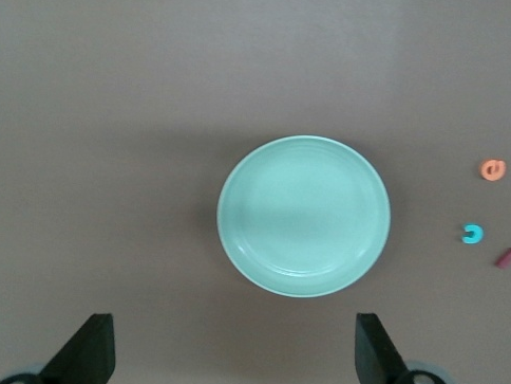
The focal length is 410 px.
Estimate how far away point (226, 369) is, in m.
0.551
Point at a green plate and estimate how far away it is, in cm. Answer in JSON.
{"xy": [304, 209], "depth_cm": 49.2}
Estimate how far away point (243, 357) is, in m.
0.545
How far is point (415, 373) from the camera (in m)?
0.109
